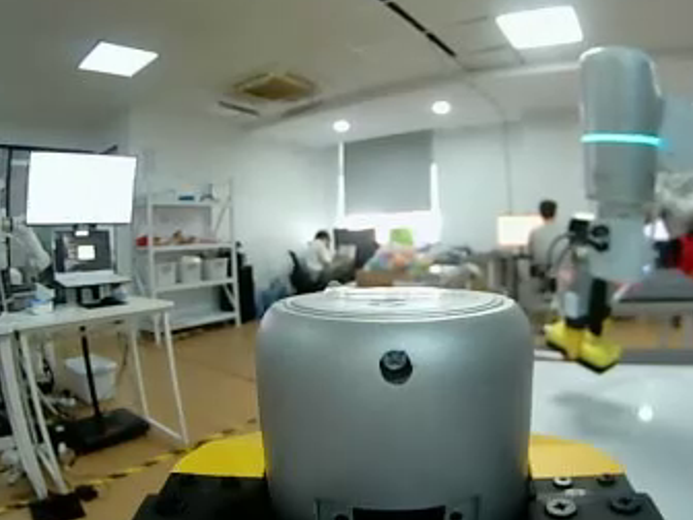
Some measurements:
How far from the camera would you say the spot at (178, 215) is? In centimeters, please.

About 500.0 cm.

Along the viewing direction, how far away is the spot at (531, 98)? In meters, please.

About 4.247 m.

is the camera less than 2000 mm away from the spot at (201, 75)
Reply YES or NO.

NO.

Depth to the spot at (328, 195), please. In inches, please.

About 244.4 in.

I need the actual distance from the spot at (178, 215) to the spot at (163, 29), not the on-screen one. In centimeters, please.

About 255.6 cm.

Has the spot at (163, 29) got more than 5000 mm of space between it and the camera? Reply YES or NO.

NO.

